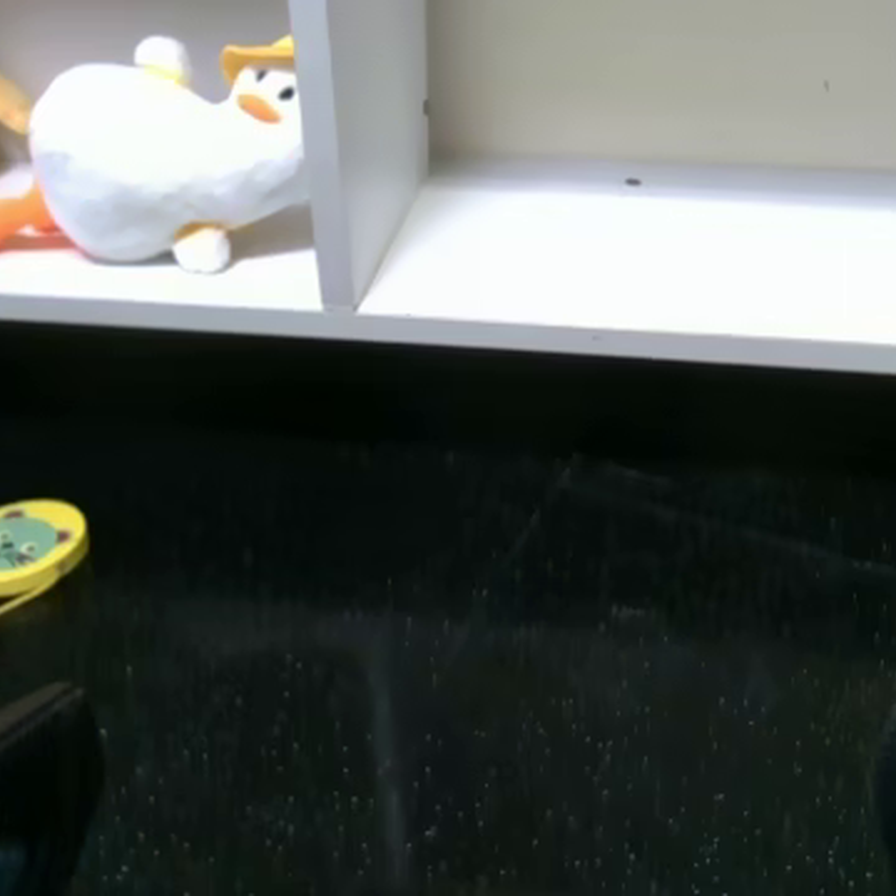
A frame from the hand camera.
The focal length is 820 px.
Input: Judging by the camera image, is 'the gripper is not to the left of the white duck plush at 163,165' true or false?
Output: true
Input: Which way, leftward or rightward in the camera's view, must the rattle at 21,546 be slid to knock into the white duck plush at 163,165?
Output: rightward
